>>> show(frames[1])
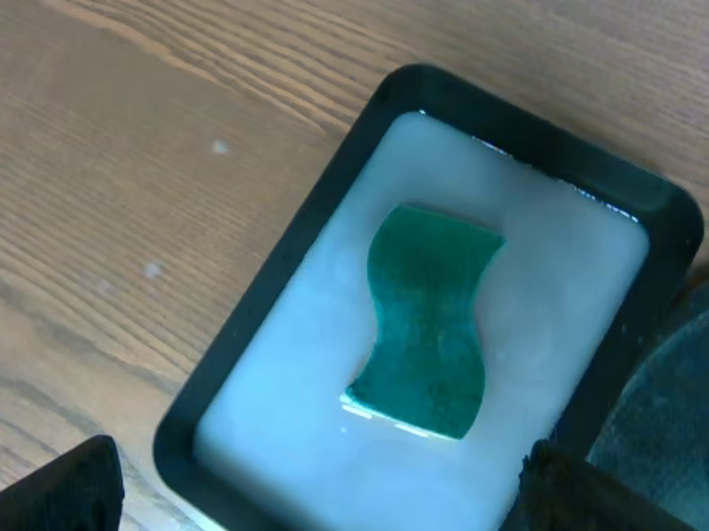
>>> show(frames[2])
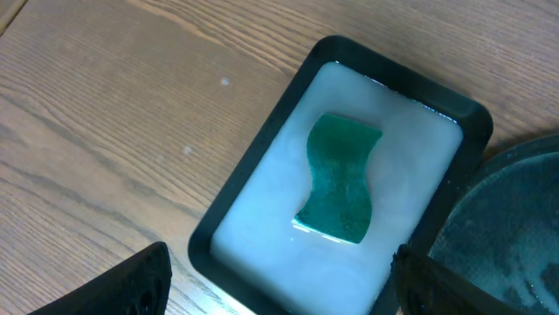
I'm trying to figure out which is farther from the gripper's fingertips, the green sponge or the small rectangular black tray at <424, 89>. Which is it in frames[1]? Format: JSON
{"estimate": "small rectangular black tray"}

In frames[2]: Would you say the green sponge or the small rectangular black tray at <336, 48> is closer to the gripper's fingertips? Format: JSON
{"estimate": "green sponge"}

